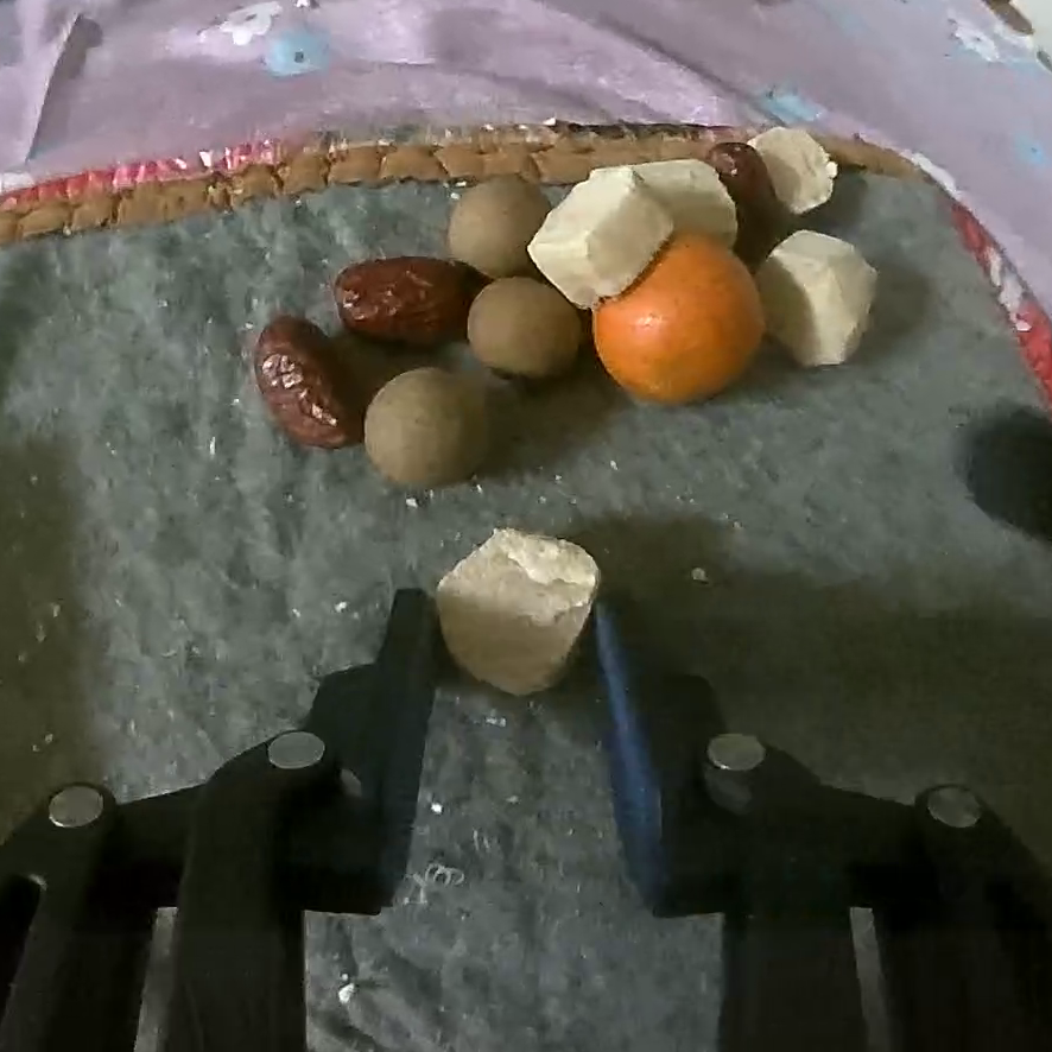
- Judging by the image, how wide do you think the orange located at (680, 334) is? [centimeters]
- 3 centimetres
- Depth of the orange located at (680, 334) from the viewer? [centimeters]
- 13 centimetres
